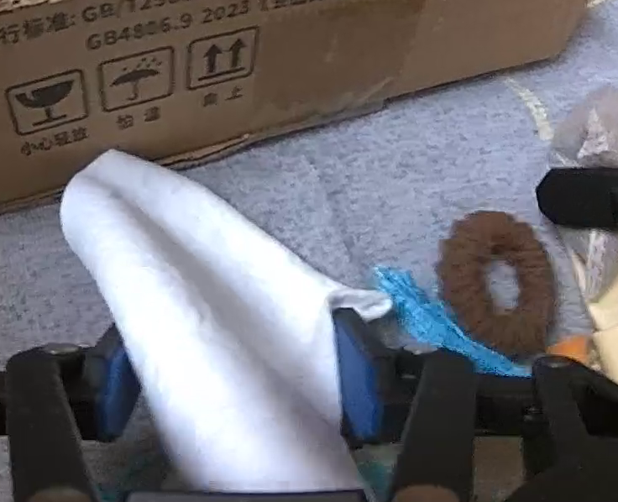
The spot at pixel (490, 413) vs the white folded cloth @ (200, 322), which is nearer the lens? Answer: I'd say the spot at pixel (490, 413).
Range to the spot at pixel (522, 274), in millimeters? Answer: About 189 mm.
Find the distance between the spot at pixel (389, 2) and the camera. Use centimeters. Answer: About 17.3 cm.
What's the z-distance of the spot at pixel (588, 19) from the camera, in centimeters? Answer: Close to 28.2 cm.
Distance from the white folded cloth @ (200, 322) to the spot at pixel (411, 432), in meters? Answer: They're about 0.061 m apart.
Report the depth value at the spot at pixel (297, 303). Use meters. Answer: The camera is 0.151 m from the spot at pixel (297, 303).
